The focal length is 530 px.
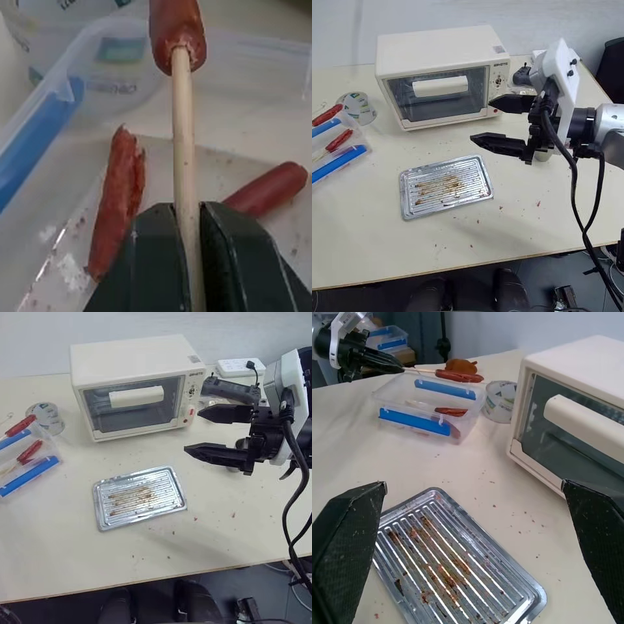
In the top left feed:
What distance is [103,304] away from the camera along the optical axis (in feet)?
0.225

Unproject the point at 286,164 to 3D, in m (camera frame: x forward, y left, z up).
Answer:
(0.248, -0.060, -0.004)

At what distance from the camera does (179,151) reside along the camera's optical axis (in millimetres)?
106

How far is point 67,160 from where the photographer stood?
0.277 m

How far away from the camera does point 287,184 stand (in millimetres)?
240

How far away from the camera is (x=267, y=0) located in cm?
36.2

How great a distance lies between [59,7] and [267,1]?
141 mm

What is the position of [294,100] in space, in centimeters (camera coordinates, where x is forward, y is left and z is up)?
(29.1, -7.4, 3.0)

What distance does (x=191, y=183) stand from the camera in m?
0.100

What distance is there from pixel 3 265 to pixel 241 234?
18.4 centimetres

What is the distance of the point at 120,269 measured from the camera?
0.248ft

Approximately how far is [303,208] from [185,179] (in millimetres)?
156

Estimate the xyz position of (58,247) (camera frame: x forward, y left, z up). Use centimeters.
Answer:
(24.2, 4.6, -4.3)

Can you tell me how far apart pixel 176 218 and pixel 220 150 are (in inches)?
7.25

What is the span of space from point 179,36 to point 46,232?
14.8 centimetres

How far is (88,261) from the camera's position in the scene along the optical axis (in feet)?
0.745

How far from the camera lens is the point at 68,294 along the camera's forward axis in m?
0.224
